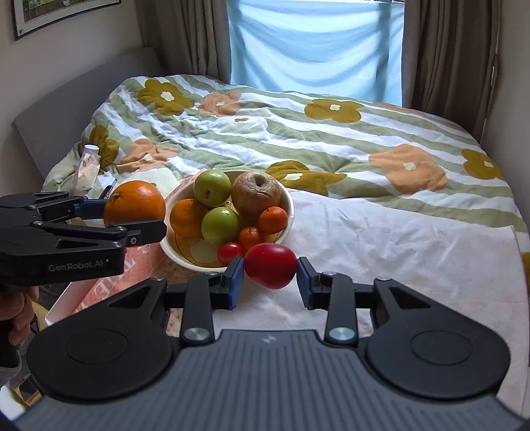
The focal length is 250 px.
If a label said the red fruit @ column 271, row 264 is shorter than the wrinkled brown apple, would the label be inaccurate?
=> no
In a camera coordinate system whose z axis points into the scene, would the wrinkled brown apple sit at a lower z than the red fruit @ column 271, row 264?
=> no
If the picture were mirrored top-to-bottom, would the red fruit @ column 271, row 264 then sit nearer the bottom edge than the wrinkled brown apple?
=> no
